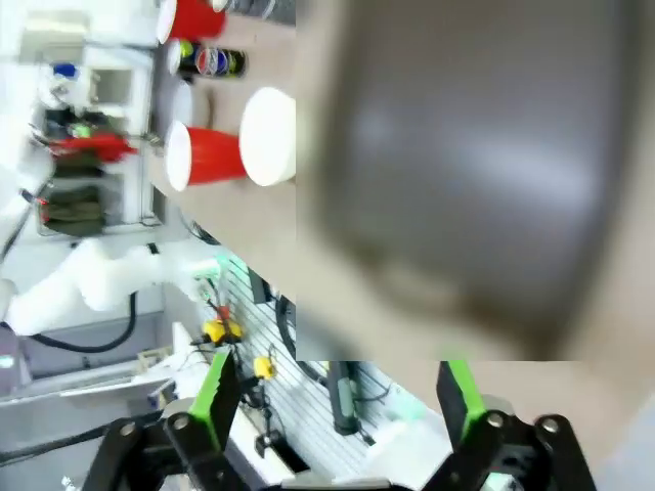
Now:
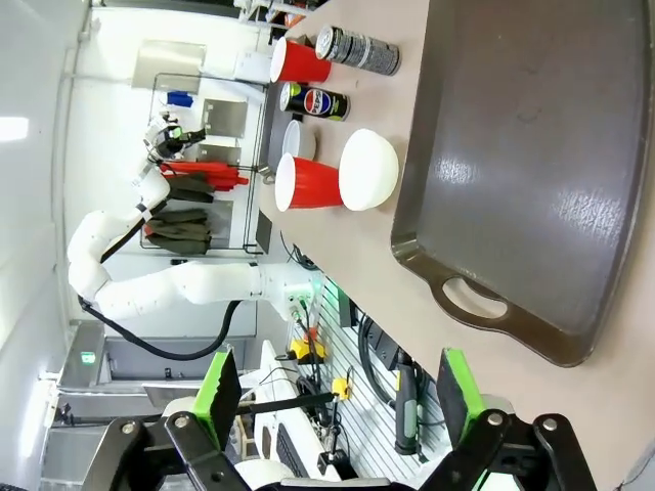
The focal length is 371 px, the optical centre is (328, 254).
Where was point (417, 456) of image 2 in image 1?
[360, 435]
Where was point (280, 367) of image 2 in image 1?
[197, 350]
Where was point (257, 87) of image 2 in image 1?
[144, 52]
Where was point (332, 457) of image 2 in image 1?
[268, 439]
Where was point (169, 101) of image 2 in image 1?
[55, 75]
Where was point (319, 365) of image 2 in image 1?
[237, 345]
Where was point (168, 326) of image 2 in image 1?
[76, 314]
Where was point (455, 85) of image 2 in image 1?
[382, 36]
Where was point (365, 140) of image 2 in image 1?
[269, 101]
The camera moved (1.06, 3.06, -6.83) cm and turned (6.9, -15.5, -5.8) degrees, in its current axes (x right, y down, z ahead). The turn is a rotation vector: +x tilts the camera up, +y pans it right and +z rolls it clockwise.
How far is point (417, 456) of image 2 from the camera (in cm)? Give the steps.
Match in image 1: (360, 435)
Lens distortion: too large to triangulate
Depth by eye ≈ 63.5 cm
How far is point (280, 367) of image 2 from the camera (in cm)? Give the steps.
Match in image 1: (197, 350)
Lens distortion: too large to triangulate
Depth by eye ≈ 122.3 cm
